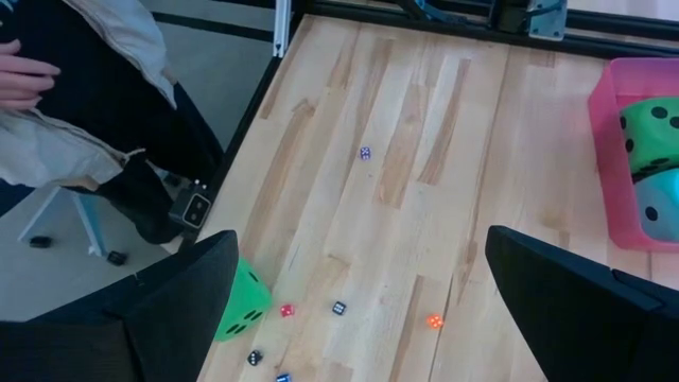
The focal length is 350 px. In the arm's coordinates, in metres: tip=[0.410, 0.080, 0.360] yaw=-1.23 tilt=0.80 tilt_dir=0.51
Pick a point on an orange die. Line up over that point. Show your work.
Orange die: at (435, 322)
Going straight down, the gripper lands at: (395, 321)
Error right in the picture ≈ 0.050 m
Error up in the picture ≈ 0.000 m
Picture right, in the arm's axes = (cos(yaw), sin(yaw)) = (cos(-1.23), sin(-1.23)) = (0.334, -0.942)
Picture up, in the arm's axes = (-sin(yaw), cos(yaw)) = (0.942, 0.334)
Move = error right × picture right + error up × picture up = 0.050 × (0.334, -0.942) + 0.000 × (0.942, 0.334) = (0.017, -0.047) m
Goal = tip + move = (0.410, 0.080) + (0.017, -0.047) = (0.427, 0.033) m
Length of the move = √(0.017² + (-0.047)²) = 0.050 m
Lined up to begin with (within 0.02 m)? 0.050 ≥ 0.02, so no
